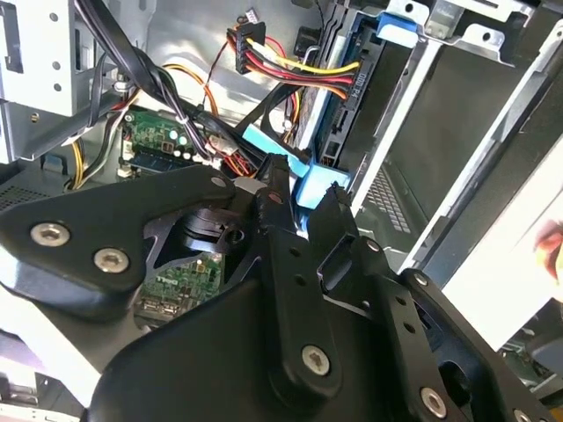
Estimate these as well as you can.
<question>What's the range from the camera to the spot at (412, 88)?</question>
<answer>roughly 16.1 cm</answer>
<question>From where this photo was taken, how far away is the spot at (16, 100)?</question>
<answer>roughly 16.4 cm</answer>
<question>Give the depth of the spot at (150, 191) relative to the camera.</question>
<answer>roughly 9.0 cm</answer>
<question>Estimate how far from the lens the spot at (225, 400) is.</question>
<answer>roughly 5.6 cm</answer>
<question>Could you estimate how far the spot at (147, 177) is from the camera?</question>
<answer>roughly 9.5 cm</answer>
